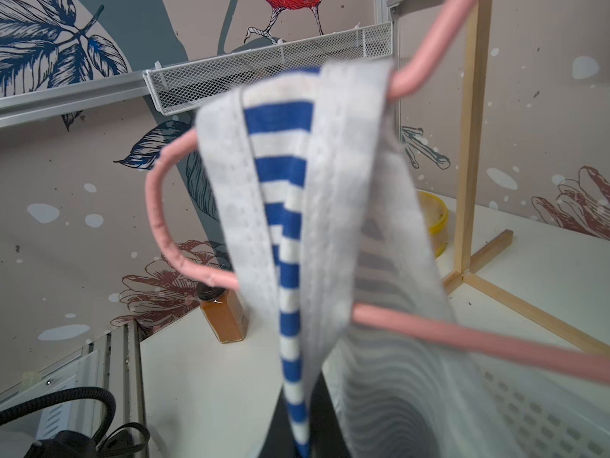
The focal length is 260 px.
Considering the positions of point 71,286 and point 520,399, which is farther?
point 71,286

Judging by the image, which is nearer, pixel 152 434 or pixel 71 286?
pixel 152 434

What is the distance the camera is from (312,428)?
0.07 m

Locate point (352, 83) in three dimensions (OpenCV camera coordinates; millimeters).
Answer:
(9, -26, 49)

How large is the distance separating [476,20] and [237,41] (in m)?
0.38

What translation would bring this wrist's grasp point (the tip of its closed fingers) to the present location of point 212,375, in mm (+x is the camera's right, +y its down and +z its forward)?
(-134, 150, 280)

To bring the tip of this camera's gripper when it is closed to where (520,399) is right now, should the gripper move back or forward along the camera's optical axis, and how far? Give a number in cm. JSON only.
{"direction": "forward", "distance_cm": 11.1}

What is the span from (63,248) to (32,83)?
227 mm

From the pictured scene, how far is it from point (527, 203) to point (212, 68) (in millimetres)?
655

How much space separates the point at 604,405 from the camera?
263 mm

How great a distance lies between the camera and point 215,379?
14.60 inches

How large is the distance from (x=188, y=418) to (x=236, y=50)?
1.802ft

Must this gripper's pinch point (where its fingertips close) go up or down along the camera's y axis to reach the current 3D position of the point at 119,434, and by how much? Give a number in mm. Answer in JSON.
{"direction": "down", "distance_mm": 191}

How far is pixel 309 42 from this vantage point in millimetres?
492

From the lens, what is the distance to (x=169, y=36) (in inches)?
15.83

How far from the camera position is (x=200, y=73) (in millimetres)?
401

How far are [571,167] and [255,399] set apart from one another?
0.64 metres

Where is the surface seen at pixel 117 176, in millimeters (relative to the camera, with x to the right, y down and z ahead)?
(-313, -82, 421)

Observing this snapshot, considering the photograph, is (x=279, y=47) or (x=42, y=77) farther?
(x=279, y=47)

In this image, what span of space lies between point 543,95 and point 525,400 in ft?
1.65

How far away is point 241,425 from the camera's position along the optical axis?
315 mm

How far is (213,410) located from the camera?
33.6cm

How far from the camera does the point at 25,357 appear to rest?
43.0 cm

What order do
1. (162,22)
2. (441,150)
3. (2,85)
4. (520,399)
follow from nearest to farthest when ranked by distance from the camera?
(520,399) → (2,85) → (162,22) → (441,150)

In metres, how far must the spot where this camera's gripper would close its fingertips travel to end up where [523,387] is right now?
0.21

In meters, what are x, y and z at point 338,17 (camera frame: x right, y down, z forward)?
(0.072, -0.424, 0.547)

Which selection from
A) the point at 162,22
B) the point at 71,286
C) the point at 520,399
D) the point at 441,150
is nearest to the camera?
the point at 520,399
